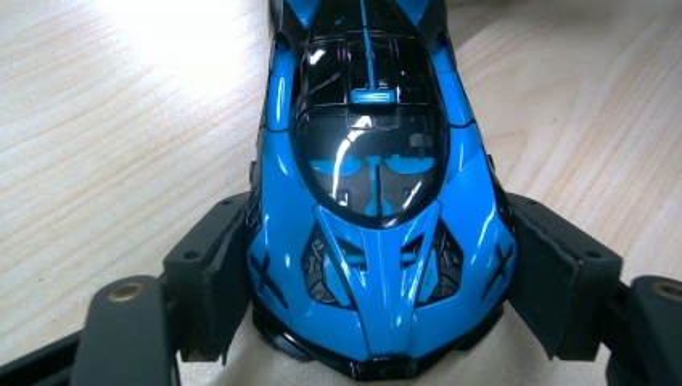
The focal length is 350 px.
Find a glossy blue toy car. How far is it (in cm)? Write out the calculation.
Location: (382, 254)
Opposite edges: (251, 189), (502, 189)
Size in the image = 502 − 251 = 251 px
Real size ≈ 5.9 cm
Depth = focal length × real size / size in the image = 350 × 5.9 / 251 = 8.2 cm
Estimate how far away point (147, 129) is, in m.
0.132
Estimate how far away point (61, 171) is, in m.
0.123
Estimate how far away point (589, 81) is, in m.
0.148
